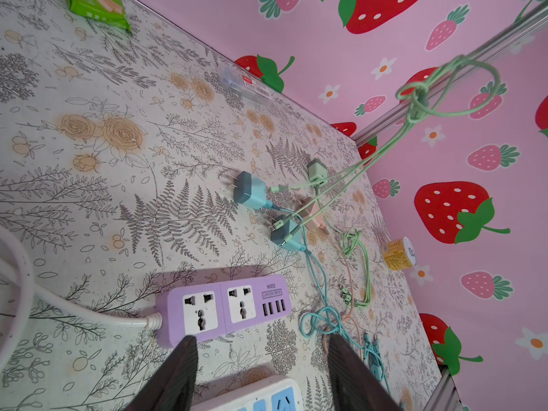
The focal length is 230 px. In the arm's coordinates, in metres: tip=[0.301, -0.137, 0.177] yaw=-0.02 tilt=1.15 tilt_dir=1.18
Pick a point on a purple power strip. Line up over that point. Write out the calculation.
Purple power strip: at (220, 313)
Going straight down, the gripper lands at: (143, 360)
Offset right in the image ~ 0.056 m
Offset up in the image ~ 0.039 m
Image right, in the arm's axes = (cos(yaw), sin(yaw)) = (cos(-0.02), sin(-0.02)) = (1.000, -0.020)
Image up, in the arm's axes = (-sin(yaw), cos(yaw)) = (0.020, 1.000)
Move = offset right * image right + offset up * image up = 0.056 * (1.000, -0.020) + 0.039 * (0.020, 1.000) = (0.057, 0.038) m
Target = tip + move = (0.301, -0.137) + (0.057, 0.038) = (0.358, -0.099) m
Length of the move = sqrt(0.057**2 + 0.038**2) = 0.069 m
Lined up to begin with (within 0.02 m)? 0.069 >= 0.02, so no
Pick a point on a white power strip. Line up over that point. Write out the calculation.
White power strip: at (275, 393)
Going straight down, the gripper lands at: (143, 360)
Offset right in the image ~ 0.135 m
Offset up in the image ~ -0.027 m
Image right, in the arm's axes = (cos(yaw), sin(yaw)) = (cos(-0.02), sin(-0.02)) = (1.000, -0.020)
Image up, in the arm's axes = (-sin(yaw), cos(yaw)) = (0.020, 1.000)
Move = offset right * image right + offset up * image up = 0.135 * (1.000, -0.020) + (-0.027) * (0.020, 1.000) = (0.134, -0.030) m
Target = tip + move = (0.301, -0.137) + (0.134, -0.030) = (0.435, -0.167) m
Length of the move = sqrt(0.134**2 + (-0.030)**2) = 0.137 m
Lined up to begin with (within 0.02 m)? 0.137 >= 0.02, so no
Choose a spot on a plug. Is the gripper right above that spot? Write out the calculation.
Plug: at (250, 193)
Going straight down, the gripper lands at: (143, 360)
Offset right in the image ~ 0.087 m
Offset up in the image ~ 0.195 m
Image right, in the arm's axes = (cos(yaw), sin(yaw)) = (cos(-0.02), sin(-0.02)) = (1.000, -0.020)
Image up, in the arm's axes = (-sin(yaw), cos(yaw)) = (0.020, 1.000)
Move = offset right * image right + offset up * image up = 0.087 * (1.000, -0.020) + 0.195 * (0.020, 1.000) = (0.091, 0.193) m
Target = tip + move = (0.301, -0.137) + (0.091, 0.193) = (0.392, 0.056) m
Length of the move = sqrt(0.091**2 + 0.193**2) = 0.213 m
Lined up (within 0.02 m)? 0.213 >= 0.02, so no
